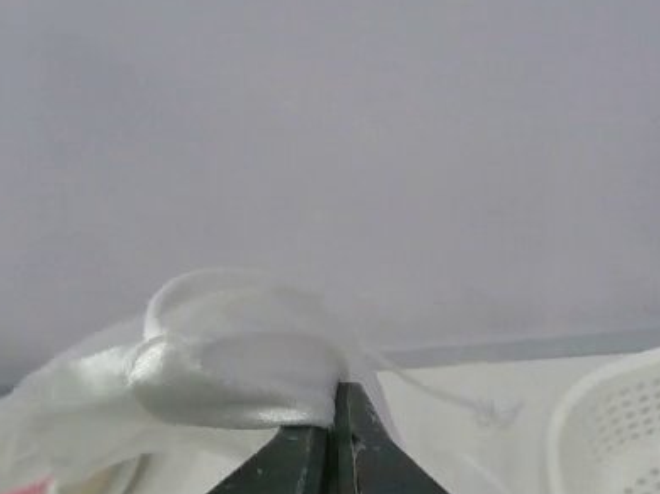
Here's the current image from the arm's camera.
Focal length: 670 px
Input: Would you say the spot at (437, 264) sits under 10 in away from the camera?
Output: no
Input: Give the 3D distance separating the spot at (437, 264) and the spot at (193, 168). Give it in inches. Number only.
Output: 8.5
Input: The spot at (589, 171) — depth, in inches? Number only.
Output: 18.8
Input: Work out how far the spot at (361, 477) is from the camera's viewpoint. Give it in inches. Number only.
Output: 3.6
